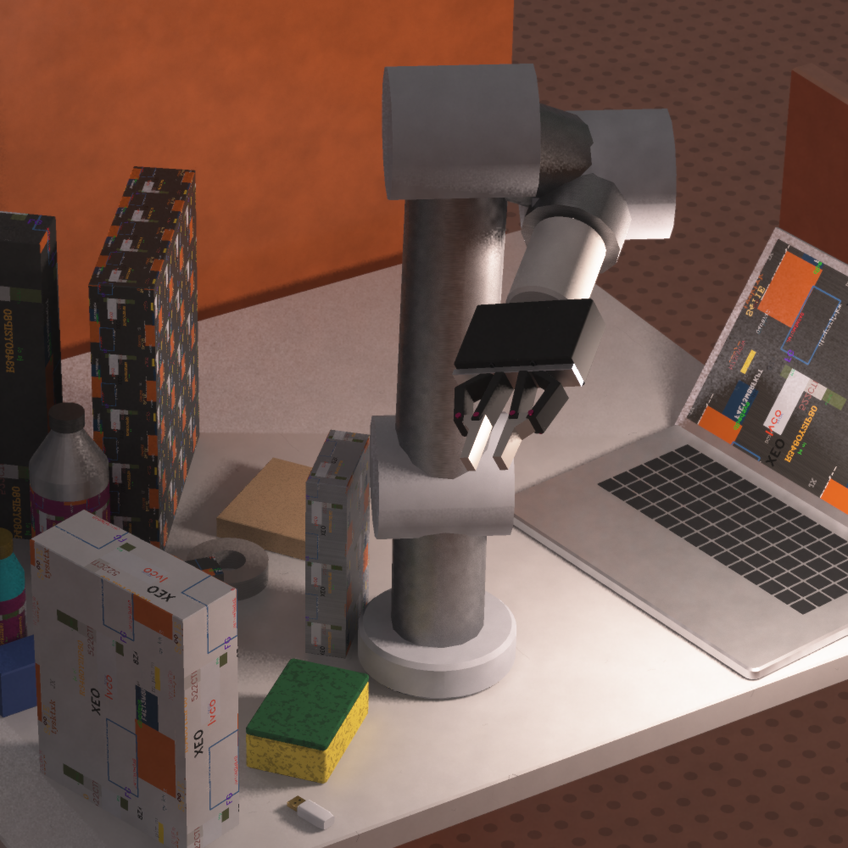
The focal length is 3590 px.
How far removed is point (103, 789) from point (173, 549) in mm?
378

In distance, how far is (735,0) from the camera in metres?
5.731

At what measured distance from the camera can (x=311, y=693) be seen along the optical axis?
2.909m

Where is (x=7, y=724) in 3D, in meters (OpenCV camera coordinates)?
(-0.340, 0.245, 2.931)

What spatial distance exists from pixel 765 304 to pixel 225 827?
79.8 cm

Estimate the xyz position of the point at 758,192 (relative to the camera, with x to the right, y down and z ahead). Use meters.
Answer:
(0.481, -0.332, 5.165)

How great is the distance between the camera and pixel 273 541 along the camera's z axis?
10.336ft

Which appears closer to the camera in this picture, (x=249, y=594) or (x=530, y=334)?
(x=530, y=334)

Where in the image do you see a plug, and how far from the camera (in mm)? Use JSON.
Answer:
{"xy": [311, 812], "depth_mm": 2822}

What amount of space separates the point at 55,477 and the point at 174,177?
1.019 ft

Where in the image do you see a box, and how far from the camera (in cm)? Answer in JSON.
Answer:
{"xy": [337, 543], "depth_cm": 296.1}

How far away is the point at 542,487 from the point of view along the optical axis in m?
3.235

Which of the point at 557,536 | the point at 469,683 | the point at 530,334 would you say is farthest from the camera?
the point at 557,536

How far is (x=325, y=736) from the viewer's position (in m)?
2.859

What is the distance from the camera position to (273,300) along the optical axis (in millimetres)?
3542

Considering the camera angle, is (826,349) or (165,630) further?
(826,349)

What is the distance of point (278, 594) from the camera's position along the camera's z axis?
3.100 meters

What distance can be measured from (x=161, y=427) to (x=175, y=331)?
0.094 m

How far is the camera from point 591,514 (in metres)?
3.197
